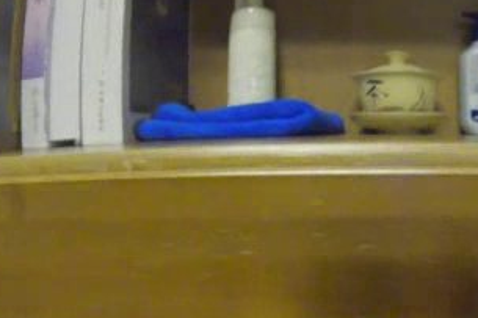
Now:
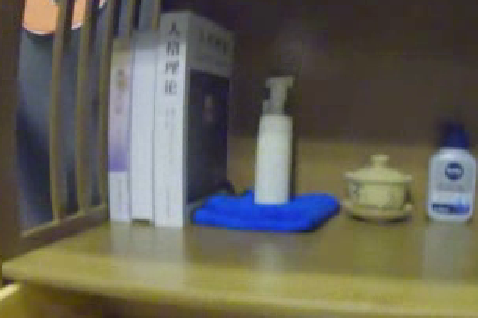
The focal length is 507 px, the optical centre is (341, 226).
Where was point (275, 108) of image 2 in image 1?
[251, 2]
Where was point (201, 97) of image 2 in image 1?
out of view
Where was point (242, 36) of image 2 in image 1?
out of view
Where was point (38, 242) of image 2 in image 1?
out of view
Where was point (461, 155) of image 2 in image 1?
out of view
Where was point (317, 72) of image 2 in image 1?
out of view
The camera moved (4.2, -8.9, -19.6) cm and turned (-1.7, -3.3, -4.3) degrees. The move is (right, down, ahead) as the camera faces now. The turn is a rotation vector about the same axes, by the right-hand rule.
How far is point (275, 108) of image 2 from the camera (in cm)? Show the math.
In image 1: (251, 2)
Lens distortion: too large to triangulate
Depth ≈ 62.9 cm
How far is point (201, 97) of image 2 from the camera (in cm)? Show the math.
In image 1: out of view, so can't triangulate
Depth ≈ 56.1 cm
